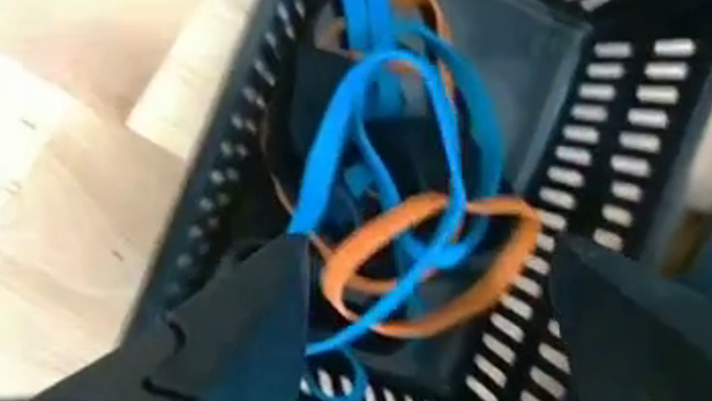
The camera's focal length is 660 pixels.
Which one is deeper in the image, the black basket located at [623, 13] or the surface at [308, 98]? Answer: the black basket located at [623, 13]
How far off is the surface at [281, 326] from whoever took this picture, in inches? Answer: 3.3 inches
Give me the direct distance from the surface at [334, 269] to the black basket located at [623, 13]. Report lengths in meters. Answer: 0.118 meters
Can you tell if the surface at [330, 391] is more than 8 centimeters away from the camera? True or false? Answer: true
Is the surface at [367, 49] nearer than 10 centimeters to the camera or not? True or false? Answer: false
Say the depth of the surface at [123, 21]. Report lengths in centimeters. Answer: 18.3 centimeters
